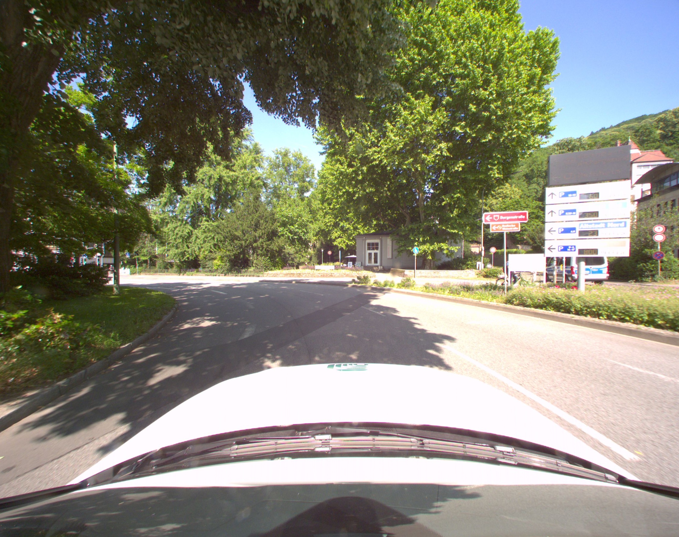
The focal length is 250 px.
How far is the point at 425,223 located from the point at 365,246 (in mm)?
12139

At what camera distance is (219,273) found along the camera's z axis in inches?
1358

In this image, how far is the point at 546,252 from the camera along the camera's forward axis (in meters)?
8.40

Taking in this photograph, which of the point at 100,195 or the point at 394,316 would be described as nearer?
the point at 100,195

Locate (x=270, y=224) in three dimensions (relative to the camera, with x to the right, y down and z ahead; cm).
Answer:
(-918, -523, 3172)

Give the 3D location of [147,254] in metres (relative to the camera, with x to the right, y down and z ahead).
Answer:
(-33.40, -2.13, 43.12)

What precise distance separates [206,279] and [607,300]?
31.5 m

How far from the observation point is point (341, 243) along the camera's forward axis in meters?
60.2

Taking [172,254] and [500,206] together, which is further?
[500,206]

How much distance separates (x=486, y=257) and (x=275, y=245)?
1040 inches

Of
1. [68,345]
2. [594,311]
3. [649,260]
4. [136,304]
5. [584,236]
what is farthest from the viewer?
[649,260]

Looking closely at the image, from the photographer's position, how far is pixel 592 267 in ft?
55.1

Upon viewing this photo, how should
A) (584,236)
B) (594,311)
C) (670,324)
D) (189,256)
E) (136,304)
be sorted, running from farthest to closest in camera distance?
(189,256), (136,304), (584,236), (594,311), (670,324)

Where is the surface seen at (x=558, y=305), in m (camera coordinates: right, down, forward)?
(6.17, 1.08, 7.33)

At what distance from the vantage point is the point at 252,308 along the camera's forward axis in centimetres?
961

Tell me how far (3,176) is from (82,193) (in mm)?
1904

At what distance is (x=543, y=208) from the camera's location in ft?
29.1

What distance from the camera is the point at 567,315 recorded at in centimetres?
666

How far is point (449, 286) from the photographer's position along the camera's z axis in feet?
43.0

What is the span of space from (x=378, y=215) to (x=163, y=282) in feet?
87.6

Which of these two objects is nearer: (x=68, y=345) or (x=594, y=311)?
(x=68, y=345)

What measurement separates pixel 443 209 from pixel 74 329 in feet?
95.1

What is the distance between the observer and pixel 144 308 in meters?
8.40
